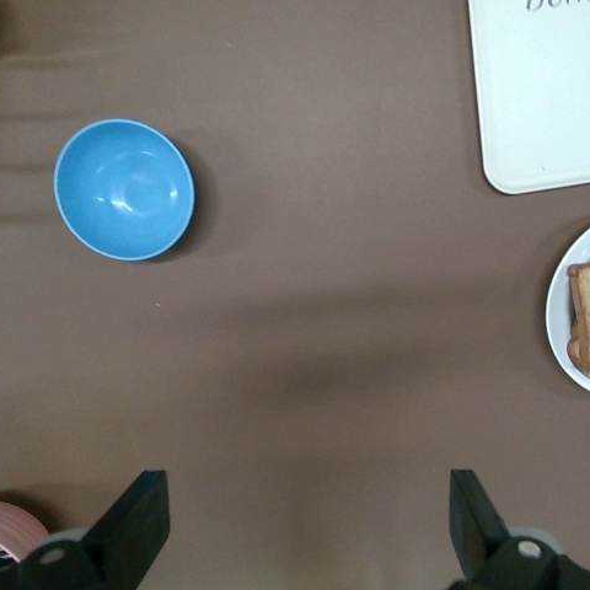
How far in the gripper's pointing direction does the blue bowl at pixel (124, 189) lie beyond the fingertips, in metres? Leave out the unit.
0.353

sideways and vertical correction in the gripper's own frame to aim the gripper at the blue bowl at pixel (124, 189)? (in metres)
0.220 to the left; 0.149 up

